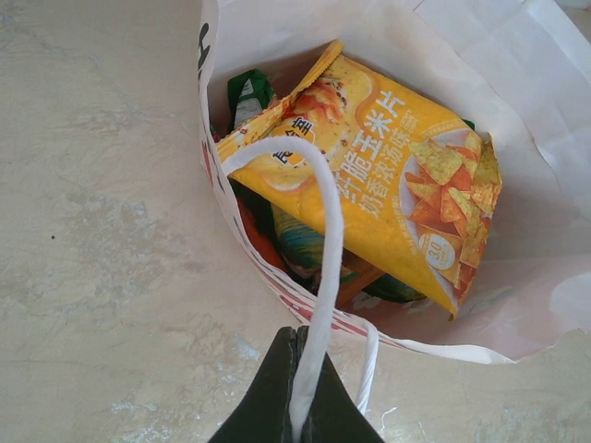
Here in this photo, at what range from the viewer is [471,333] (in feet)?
0.537

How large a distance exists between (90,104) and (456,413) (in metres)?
0.524

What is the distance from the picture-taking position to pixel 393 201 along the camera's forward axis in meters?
0.193

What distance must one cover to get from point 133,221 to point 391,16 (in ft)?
0.936

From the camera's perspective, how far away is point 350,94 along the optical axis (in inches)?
8.43

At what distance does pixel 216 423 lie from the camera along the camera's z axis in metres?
0.349

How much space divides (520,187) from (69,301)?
0.384m

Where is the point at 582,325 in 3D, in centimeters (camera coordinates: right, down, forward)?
(12.1, 4.4, 14.9)

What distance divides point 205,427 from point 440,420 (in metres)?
0.264

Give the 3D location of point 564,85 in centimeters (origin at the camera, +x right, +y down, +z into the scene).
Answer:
(14.3, -7.0, 18.6)

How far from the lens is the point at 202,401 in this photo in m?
0.348

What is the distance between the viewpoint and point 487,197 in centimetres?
21.3

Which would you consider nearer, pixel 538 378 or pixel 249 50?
pixel 249 50

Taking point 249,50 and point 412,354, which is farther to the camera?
point 412,354

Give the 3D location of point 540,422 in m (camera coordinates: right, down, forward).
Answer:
(0.308, 0.251, 0.441)

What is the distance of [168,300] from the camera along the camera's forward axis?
0.352m

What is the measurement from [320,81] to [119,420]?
34.0 centimetres

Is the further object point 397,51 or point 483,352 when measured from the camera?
point 397,51

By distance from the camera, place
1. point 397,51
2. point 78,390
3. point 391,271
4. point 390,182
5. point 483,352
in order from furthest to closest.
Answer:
point 78,390 > point 397,51 > point 390,182 > point 391,271 > point 483,352

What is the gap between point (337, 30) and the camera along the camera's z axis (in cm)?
22.9

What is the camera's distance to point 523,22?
175 millimetres

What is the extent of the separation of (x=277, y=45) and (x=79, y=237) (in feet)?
0.860

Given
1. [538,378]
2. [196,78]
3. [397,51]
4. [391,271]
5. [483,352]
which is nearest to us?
[483,352]
